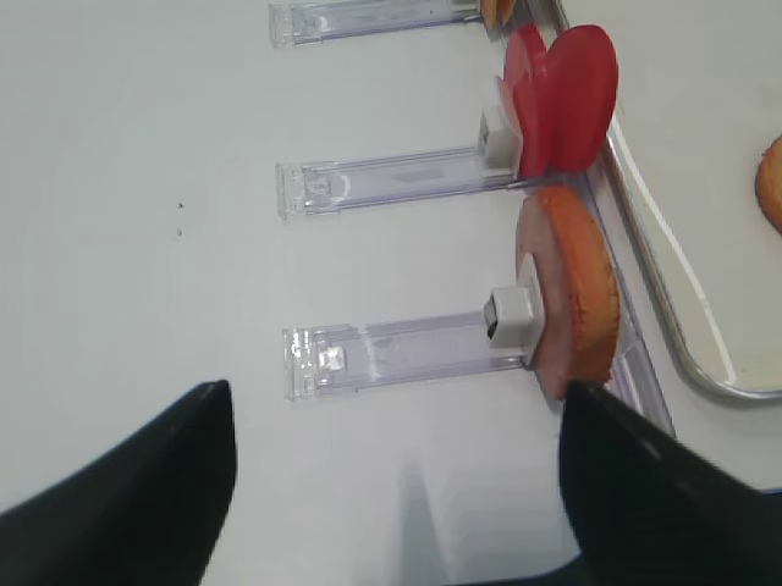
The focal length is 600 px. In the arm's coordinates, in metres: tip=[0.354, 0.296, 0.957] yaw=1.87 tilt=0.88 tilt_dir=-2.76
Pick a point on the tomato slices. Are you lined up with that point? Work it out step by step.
Tomato slices: pixel (562, 99)
Spot straight below the gripper: (429, 514)
Offset right in the image ~ 0.079 m
Offset up in the image ~ 0.195 m
Image right, in the arm's axes = (cos(yaw), sin(yaw)) = (cos(1.87), sin(1.87)) = (-0.295, 0.956)
Image up, in the arm's axes = (-sin(yaw), cos(yaw)) = (-0.956, -0.295)
Move = offset right * image right + offset up * image up = 0.079 * (-0.295, 0.956) + 0.195 * (-0.956, -0.295) = (-0.210, 0.018) m
Goal = tip + move = (0.354, 0.296) + (-0.210, 0.018) = (0.144, 0.314) m
Length of the move = sqrt((-0.210)**2 + 0.018**2) = 0.211 m
Lined up (within 0.02 m)? 0.211 >= 0.02, so no
